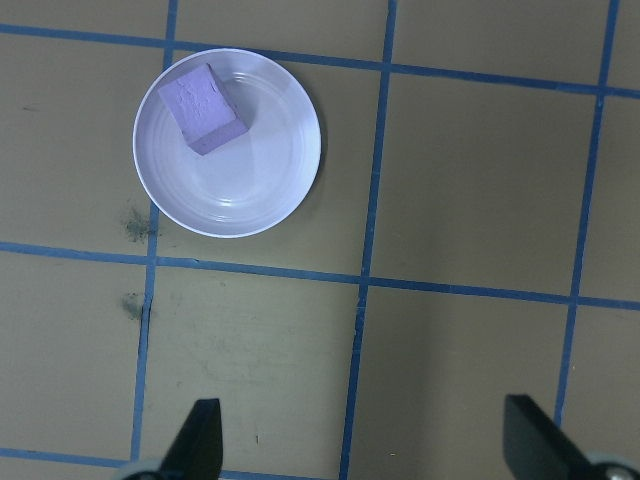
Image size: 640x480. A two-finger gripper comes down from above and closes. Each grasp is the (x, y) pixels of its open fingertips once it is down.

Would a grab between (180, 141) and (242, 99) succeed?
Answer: Yes

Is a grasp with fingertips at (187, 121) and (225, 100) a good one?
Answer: No

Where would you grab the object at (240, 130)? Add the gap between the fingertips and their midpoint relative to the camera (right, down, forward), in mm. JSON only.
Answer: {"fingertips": [[172, 129], [239, 93]], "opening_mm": 79, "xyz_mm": [-124, -131, 479]}

